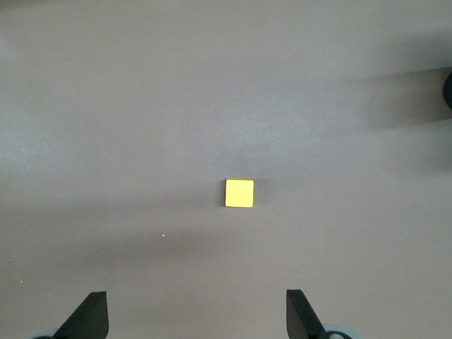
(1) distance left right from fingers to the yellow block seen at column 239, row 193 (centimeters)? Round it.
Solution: right 5 cm
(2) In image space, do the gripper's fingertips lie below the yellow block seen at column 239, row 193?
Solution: yes
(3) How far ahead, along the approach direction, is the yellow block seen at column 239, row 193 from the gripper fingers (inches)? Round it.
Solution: 15 in
